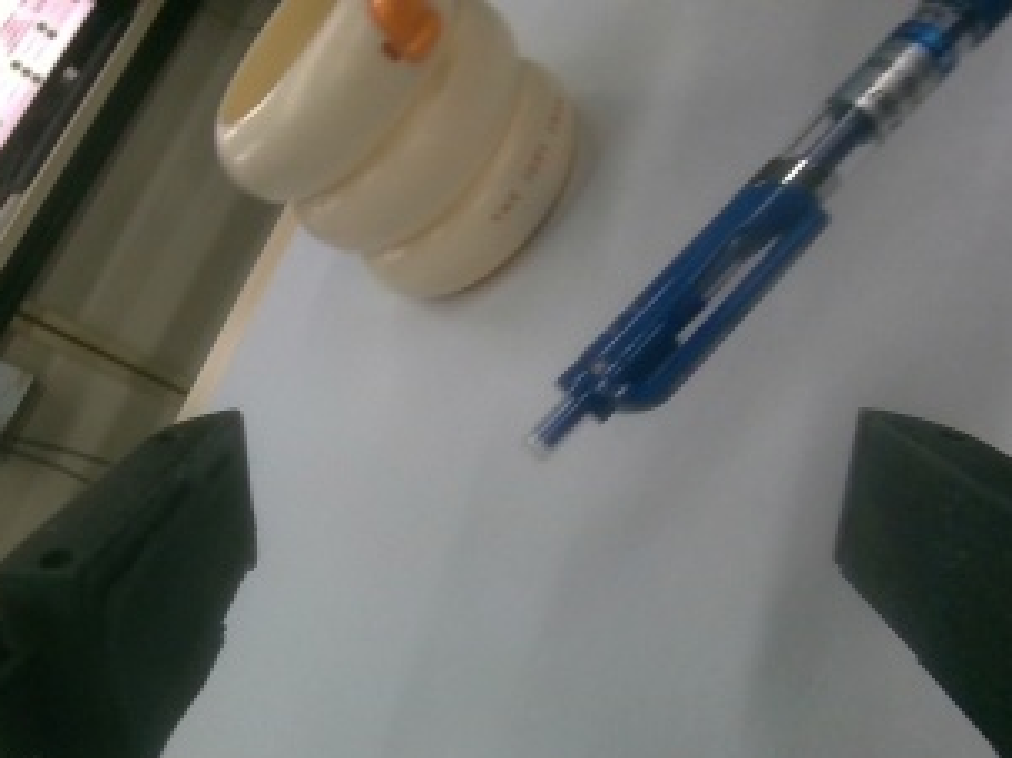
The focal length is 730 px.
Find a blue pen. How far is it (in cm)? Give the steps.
Pixel: (679, 318)
Edges: (741, 191), (801, 249)
Size in the image = √((801 − 741)² + (249 − 191)²) = 83 px
Physical size ≈ 1.3 cm
Depth = focal length × physical size ÷ size in the image = 730 × 1.3 ÷ 83 = 11.4 cm
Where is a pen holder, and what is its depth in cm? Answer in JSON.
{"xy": [395, 125], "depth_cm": 22.2}
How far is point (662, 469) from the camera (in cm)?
17.8
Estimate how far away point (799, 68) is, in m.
0.208
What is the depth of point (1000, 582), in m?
0.069
